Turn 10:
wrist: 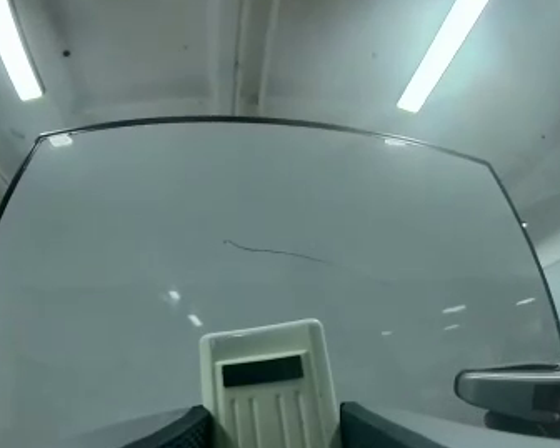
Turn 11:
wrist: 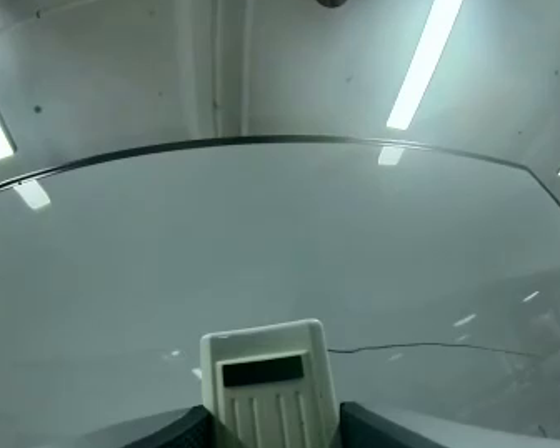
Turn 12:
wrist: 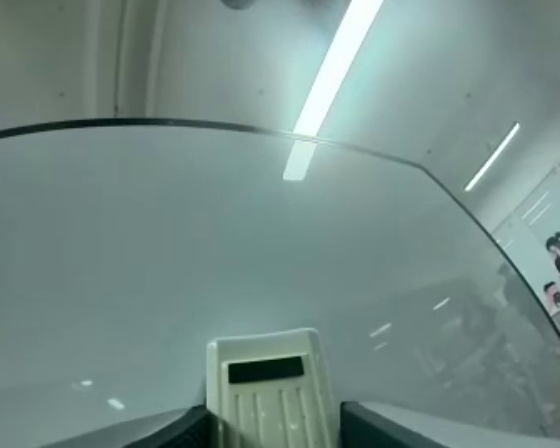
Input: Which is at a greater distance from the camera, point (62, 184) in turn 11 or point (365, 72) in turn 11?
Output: Point (365, 72) in turn 11.
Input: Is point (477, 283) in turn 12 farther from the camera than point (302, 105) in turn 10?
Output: No.
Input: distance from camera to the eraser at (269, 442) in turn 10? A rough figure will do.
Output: 66 millimetres.
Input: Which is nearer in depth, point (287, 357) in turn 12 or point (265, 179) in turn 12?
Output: Point (287, 357) in turn 12.
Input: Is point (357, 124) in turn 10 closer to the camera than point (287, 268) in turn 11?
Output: No.
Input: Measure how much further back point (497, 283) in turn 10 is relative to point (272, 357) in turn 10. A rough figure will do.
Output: 323 millimetres.
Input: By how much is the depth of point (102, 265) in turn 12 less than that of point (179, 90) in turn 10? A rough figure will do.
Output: 1987 millimetres.
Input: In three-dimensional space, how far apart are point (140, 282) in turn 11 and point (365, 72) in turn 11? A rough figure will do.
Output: 2651 millimetres.
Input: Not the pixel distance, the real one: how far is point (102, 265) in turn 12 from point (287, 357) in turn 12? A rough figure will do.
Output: 124 millimetres.
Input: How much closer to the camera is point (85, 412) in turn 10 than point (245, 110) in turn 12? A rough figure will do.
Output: 2134 millimetres.
